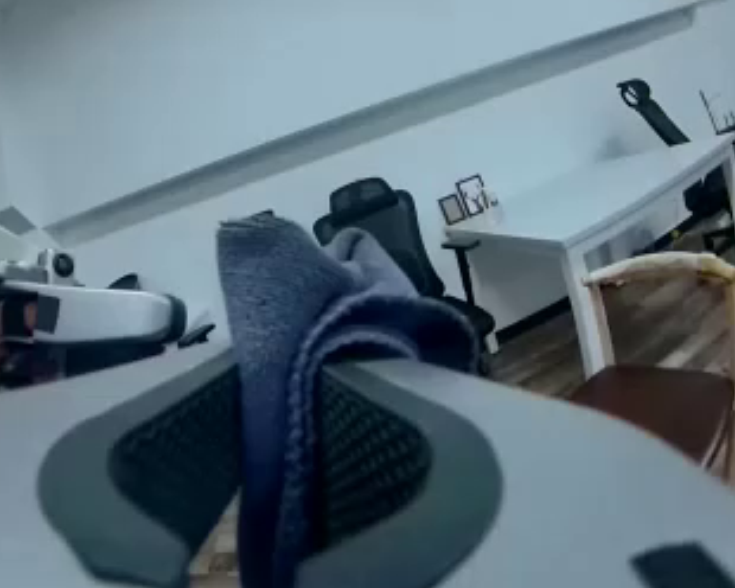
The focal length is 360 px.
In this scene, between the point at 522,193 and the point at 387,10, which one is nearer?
the point at 387,10

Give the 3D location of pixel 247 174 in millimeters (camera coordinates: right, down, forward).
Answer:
(-615, -602, 1708)

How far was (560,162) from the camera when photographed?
1.98 meters

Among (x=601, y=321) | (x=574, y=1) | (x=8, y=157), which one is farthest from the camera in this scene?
(x=574, y=1)

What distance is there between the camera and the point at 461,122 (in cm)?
184.1

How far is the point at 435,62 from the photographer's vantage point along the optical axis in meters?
1.62

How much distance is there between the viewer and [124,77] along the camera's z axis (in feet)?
4.47

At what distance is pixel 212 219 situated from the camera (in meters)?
1.73

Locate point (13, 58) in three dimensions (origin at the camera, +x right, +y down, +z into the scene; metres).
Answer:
(-2.149, -1.286, 1.177)

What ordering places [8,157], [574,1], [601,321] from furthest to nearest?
[574,1]
[8,157]
[601,321]

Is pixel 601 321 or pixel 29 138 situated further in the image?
pixel 29 138

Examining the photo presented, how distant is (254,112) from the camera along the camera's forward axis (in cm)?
153.4

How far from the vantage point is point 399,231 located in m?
1.78

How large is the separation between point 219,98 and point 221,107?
54 millimetres

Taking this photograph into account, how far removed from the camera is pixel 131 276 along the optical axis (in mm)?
1722

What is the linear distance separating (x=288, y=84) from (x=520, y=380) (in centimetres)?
182.3

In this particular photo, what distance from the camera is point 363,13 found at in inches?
58.94

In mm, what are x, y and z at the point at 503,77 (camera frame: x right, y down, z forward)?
(856, -1190, 1823)

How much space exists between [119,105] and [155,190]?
517 mm

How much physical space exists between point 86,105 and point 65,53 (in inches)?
16.01

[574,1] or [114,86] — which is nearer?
[114,86]

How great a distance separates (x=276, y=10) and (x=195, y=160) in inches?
36.38

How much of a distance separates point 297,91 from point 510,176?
128.1 cm
